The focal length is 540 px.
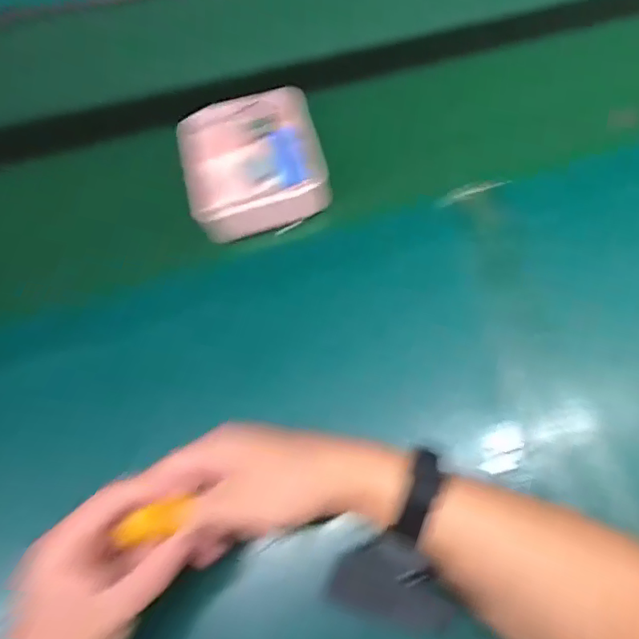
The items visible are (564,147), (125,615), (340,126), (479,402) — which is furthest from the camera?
(479,402)

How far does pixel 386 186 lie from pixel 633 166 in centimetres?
29.5

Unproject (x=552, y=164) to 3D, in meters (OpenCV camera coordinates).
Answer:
(0.266, -0.179, 0.565)

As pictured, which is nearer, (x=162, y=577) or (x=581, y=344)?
(x=162, y=577)

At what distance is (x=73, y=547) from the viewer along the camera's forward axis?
1.154 ft

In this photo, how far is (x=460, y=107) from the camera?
536 mm

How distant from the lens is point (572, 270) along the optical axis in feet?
1.918

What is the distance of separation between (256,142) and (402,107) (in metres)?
0.150

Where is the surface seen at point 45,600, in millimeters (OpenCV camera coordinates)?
(-137, 141, 347)

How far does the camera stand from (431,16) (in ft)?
2.378

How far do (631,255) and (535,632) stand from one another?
0.424 meters

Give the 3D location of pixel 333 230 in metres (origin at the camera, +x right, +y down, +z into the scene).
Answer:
(0.015, -0.089, 0.522)

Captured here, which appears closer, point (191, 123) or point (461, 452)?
point (191, 123)

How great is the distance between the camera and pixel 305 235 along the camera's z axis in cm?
51.6

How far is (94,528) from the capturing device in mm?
355

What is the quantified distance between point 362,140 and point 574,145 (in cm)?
25.7

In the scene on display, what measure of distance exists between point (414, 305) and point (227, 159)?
0.252 m

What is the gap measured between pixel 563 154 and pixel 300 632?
514 millimetres

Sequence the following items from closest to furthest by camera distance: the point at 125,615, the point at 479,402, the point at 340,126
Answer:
1. the point at 125,615
2. the point at 340,126
3. the point at 479,402

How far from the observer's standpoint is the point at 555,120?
0.549 m

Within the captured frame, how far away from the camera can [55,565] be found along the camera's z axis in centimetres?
35.0

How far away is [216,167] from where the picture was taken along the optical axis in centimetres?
48.8

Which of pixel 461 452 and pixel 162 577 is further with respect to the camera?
pixel 461 452
